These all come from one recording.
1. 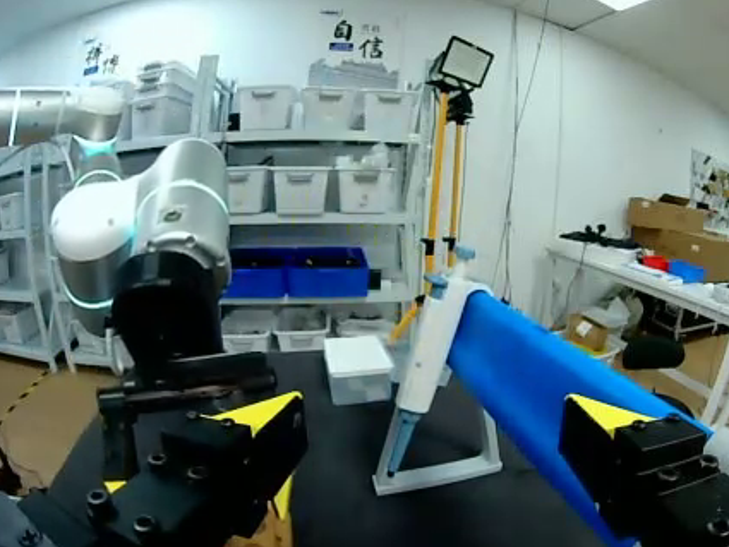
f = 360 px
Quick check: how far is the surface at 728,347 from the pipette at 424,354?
Straight line: 1.61 meters.
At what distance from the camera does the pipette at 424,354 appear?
Roughly 0.28 meters from the viewpoint.
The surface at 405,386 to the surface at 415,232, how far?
Somewhere around 1.62 meters.
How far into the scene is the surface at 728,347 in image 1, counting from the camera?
It's about 0.92 meters away.
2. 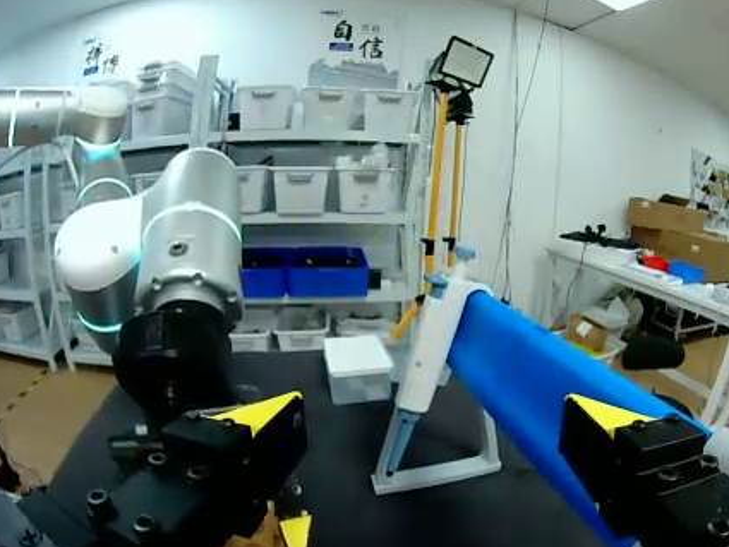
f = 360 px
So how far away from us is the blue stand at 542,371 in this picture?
0.18 meters or so.
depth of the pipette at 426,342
0.28 meters or so.
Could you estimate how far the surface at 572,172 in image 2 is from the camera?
It's about 2.47 meters away.
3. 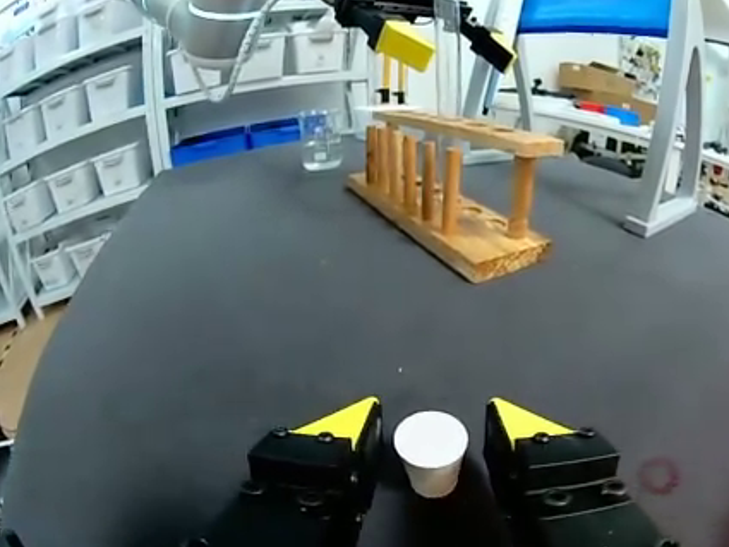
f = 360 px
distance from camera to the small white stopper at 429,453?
About 0.09 meters from the camera.
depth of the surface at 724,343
Around 0.12 meters.
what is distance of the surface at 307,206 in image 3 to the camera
It's 0.36 meters away.
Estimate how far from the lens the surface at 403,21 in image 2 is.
It's about 2.07 meters away.
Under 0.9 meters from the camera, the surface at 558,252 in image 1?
no
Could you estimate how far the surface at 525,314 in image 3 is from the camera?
That's 0.18 meters.
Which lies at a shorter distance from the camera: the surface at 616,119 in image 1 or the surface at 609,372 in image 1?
The surface at 609,372 in image 1, I think.
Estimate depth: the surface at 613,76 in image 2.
Somewhere near 2.31 meters.
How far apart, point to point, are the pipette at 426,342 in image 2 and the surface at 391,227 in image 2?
~2.14 meters
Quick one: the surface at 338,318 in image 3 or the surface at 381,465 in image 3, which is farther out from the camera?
Looks like the surface at 338,318 in image 3.
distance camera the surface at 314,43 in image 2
I'd say 2.05 meters.
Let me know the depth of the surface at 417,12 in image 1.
Around 2.06 meters.
